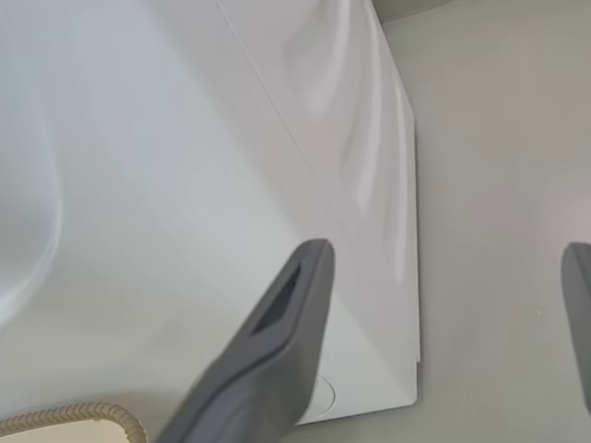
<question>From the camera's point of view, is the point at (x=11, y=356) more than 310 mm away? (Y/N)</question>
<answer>Y</answer>
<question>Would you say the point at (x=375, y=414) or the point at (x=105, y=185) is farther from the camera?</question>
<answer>Of the point at (x=375, y=414) and the point at (x=105, y=185), the one farther from the camera is the point at (x=375, y=414).</answer>
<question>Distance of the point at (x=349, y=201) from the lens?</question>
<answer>The camera depth at the point at (x=349, y=201) is 400 mm.</answer>
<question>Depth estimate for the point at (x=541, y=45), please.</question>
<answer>The camera's distance to the point at (x=541, y=45) comes out to 718 mm.</answer>
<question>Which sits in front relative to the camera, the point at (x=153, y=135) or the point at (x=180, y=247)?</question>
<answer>For the point at (x=153, y=135) versus the point at (x=180, y=247), closer to the camera is the point at (x=153, y=135).</answer>
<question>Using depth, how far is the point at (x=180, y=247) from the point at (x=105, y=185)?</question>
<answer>Going straight from the point at (x=180, y=247) to the point at (x=105, y=185) covers 53 mm.</answer>
